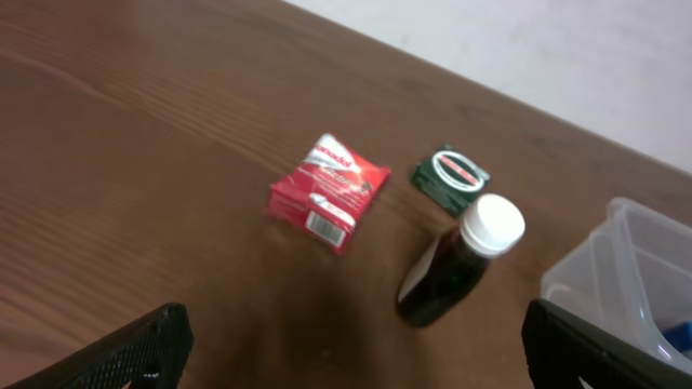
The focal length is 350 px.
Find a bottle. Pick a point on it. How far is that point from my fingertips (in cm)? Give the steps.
Where the fingertips would meet: at (345, 319), depth ≈ 9.5 cm
Bottle: at (446, 275), depth ≈ 21.4 cm
Forward = object depth − fingertip depth = 21.4 − 9.5 = 11.9 cm
Right of the fingertips ≈ 6.0 cm
Down from the fingertips ≈ 1.5 cm
Distance = √(forward² + right² + down²) = √(11.9² + 6.0² + 1.5²) = 13.4 cm
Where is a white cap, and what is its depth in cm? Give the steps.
Position in the image: (493, 226)
Edge pixels: (470, 247), (513, 204)
Span in pixels = √((513 − 470)² + (247 − 204)²) = 61 px
Real span ≈ 3.5 cm
Depth = focal length × real span / span in pixels = 350 × 3.5 / 61 = 20.1 cm
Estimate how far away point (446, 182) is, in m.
0.33
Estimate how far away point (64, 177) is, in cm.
26.0
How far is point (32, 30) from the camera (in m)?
0.36
